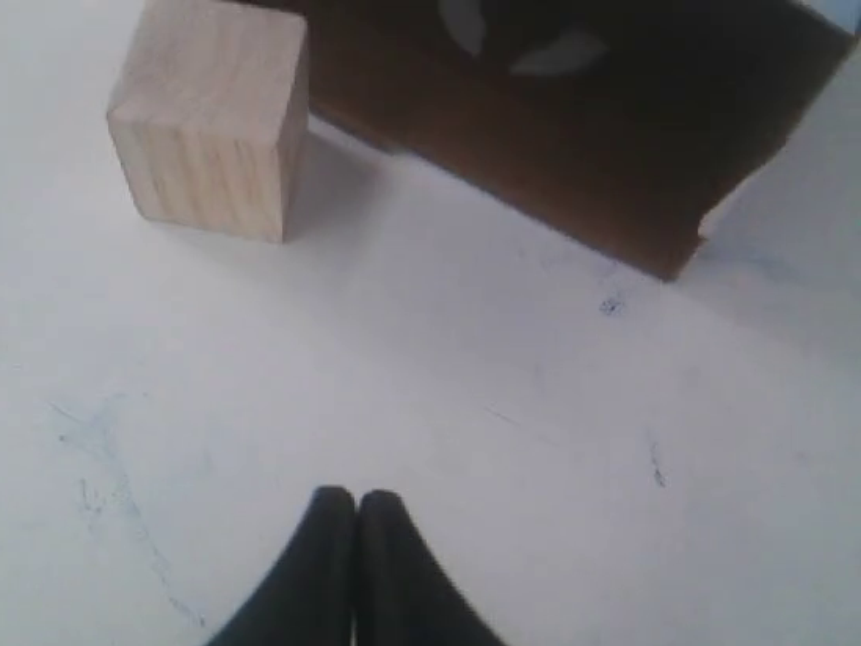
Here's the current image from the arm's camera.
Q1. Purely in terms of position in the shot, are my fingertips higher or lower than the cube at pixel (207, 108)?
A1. lower

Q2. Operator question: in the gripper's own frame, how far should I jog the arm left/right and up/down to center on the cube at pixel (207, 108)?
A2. left: 4.9 centimeters and up: 5.4 centimeters

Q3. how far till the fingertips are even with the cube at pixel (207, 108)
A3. 17.6 centimeters

